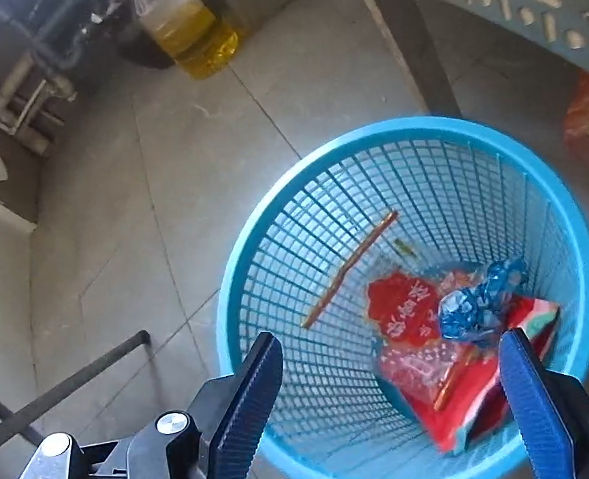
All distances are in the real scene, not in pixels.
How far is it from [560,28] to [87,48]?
1519mm

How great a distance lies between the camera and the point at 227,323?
0.293m

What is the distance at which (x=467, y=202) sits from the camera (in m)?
0.328

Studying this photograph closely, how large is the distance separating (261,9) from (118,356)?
2.588ft

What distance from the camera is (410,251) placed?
385mm

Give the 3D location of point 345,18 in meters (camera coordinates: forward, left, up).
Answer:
(0.751, -0.081, 0.440)

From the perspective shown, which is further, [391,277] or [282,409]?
[391,277]

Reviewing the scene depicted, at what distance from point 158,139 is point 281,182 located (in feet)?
2.330

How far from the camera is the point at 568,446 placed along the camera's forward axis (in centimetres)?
5.8

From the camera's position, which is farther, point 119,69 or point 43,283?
point 119,69

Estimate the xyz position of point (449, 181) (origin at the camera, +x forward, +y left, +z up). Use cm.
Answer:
(32.0, -12.4, 4.8)

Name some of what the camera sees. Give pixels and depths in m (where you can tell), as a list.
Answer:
- crumpled blue wrapper (475, 304): 0.321 m
- blue mesh trash basket (260, 266)
- red label (402, 315): 0.371 m
- red packet (475, 401)

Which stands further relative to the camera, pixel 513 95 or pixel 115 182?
pixel 115 182

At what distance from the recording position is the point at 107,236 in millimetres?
895

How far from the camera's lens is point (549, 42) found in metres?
0.132

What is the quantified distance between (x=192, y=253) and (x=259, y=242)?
394 mm

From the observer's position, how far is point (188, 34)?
0.872m

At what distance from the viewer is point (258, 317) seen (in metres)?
0.321
